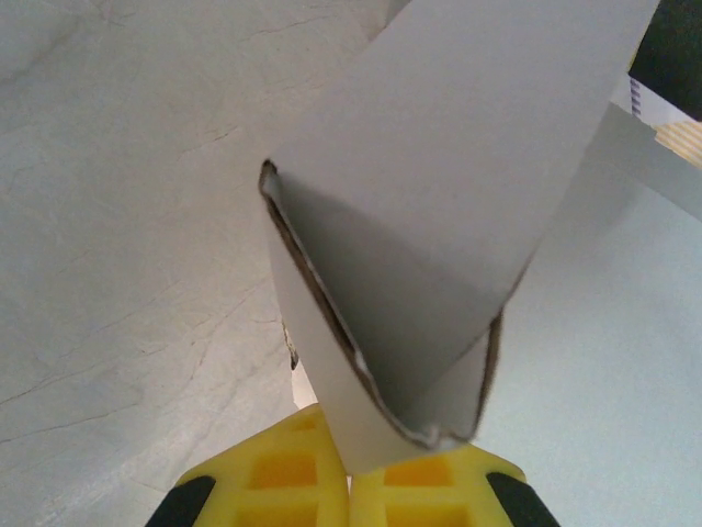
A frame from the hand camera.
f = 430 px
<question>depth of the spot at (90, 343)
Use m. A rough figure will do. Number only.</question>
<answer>0.20</answer>
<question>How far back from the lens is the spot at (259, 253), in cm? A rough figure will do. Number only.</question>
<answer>25</answer>
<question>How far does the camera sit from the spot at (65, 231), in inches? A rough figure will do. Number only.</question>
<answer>7</answer>
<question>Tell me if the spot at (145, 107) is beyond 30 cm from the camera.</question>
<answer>no</answer>
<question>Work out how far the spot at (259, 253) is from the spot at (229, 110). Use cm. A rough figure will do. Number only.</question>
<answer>8</answer>
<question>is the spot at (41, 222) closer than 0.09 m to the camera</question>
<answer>no</answer>
